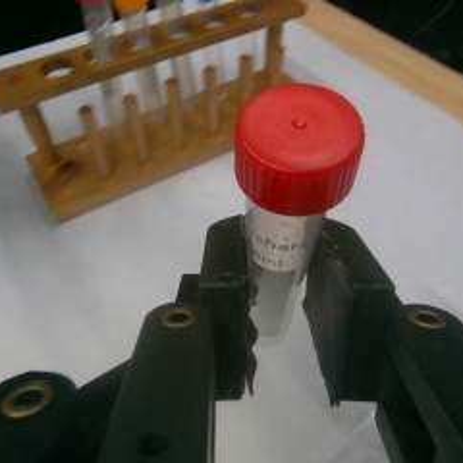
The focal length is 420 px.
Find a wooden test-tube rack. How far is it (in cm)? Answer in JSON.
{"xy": [91, 168], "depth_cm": 31.3}
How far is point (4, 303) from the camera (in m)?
0.26
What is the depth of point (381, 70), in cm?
45.5
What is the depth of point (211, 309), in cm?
7.6
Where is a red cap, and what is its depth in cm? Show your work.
Location: (301, 130)
Edges: (299, 83), (299, 215)
Apparent size = 215 - 83 = 132 px
True size ≈ 1.9 cm
Depth = focal length * true size / apparent size = 420 * 1.9 / 132 = 6.0 cm
